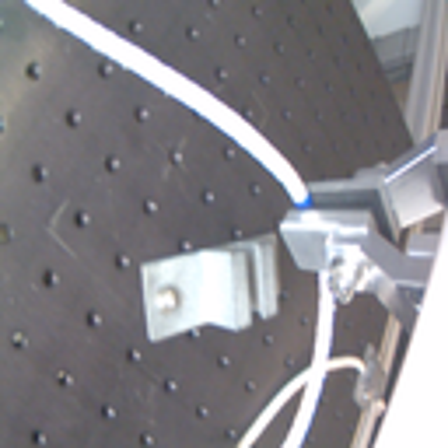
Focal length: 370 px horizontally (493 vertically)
The object referred to as the metal bracket near <222, 288> is roughly 0.067 metres long.
Looking through the camera, the metal bracket near <222, 288> is about 0.182 metres away.
